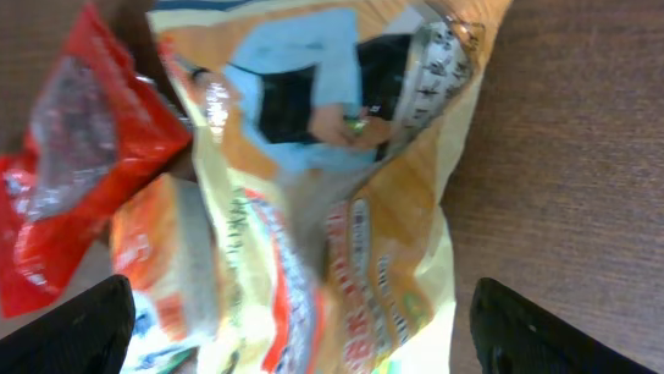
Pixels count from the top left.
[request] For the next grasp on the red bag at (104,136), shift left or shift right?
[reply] left
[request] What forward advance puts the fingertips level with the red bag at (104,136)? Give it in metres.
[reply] approx. 0.105 metres
